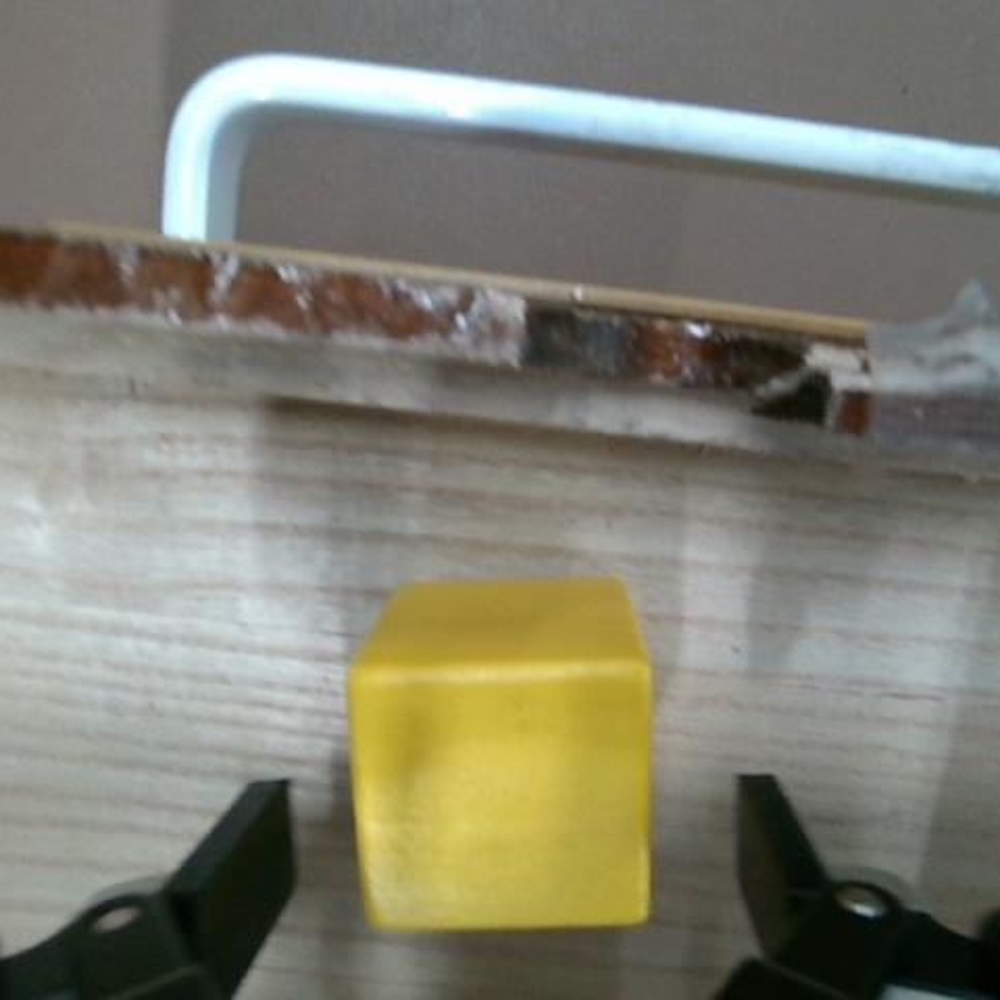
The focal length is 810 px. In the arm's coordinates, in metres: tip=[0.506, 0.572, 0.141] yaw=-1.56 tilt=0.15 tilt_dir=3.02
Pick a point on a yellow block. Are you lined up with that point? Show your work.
Yellow block: at (505, 753)
Where the gripper would land: (516, 796)
Offset right in the picture ~ 0.001 m
Offset up in the picture ~ 0.027 m
Picture right, in the arm's axes = (cos(yaw), sin(yaw)) = (cos(-1.56), sin(-1.56)) = (0.011, -1.000)
Picture up, in the arm's axes = (-sin(yaw), cos(yaw)) = (1.000, 0.011)
Move = offset right * picture right + offset up * picture up = 0.001 * (0.011, -1.000) + 0.027 * (1.000, 0.011) = (0.027, -0.001) m
New position = tip + move = (0.506, 0.572) + (0.027, -0.001) = (0.533, 0.571) m
Distance to move = sqrt(0.027**2 + (-0.001)**2) = 0.027 m
Lined up (within 0.02 m)? 0.027 >= 0.02, so no
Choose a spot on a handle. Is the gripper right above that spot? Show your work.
Handle: at (669, 130)
Where the gripper would land: (516, 796)
Offset right in the picture ~ 0.028 m
Offset up in the picture ~ 0.124 m
Picture right, in the arm's axes = (cos(yaw), sin(yaw)) = (cos(-1.56), sin(-1.56)) = (0.011, -1.000)
Picture up, in the arm's axes = (-sin(yaw), cos(yaw)) = (1.000, 0.011)
Move = offset right * picture right + offset up * picture up = 0.028 * (0.011, -1.000) + 0.124 * (1.000, 0.011) = (0.124, -0.027) m
New position = tip + move = (0.506, 0.572) + (0.124, -0.027) = (0.630, 0.545) m
Distance to move = sqrt(0.124**2 + (-0.027)**2) = 0.127 m
Lined up (within 0.02 m)? 0.127 >= 0.02, so no
